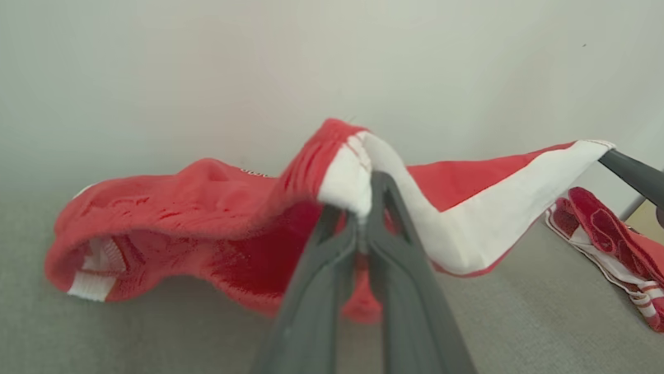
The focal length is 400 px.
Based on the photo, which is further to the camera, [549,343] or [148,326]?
[549,343]

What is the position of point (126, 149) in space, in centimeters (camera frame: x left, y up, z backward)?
(19.4, 3.6, -38.3)

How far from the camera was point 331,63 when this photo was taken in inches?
16.62

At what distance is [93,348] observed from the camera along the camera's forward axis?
0.170 m

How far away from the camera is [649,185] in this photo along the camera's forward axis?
25.0 cm

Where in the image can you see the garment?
(192, 229)

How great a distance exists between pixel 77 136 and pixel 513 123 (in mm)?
612

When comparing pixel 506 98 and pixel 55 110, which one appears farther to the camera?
pixel 506 98

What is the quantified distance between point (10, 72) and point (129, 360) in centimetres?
26.1

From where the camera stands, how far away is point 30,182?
362mm

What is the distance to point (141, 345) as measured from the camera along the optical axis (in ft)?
0.585

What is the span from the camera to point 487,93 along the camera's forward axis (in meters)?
0.571

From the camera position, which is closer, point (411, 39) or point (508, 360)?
point (508, 360)

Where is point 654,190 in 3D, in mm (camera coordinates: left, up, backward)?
(-217, -3, -248)

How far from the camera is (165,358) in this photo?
0.579 ft

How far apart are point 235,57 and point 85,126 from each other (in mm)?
144

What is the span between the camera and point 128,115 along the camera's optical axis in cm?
36.4

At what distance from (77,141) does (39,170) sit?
0.043 meters
